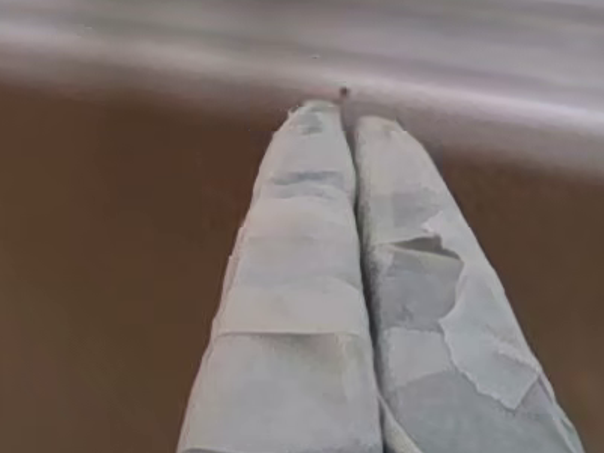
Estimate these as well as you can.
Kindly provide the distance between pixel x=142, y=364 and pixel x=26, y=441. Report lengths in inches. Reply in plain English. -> About 4.7 inches.
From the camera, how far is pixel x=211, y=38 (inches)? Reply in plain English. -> Somewhere near 31.6 inches.
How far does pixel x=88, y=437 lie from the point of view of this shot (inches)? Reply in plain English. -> Close to 32.0 inches.
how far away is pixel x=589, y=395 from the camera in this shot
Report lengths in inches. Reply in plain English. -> Looks like 29.0 inches.
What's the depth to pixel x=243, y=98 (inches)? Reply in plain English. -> It's about 32.9 inches away.
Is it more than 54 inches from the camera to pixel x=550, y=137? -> nope
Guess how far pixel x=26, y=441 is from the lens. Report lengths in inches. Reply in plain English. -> About 32.4 inches from the camera.
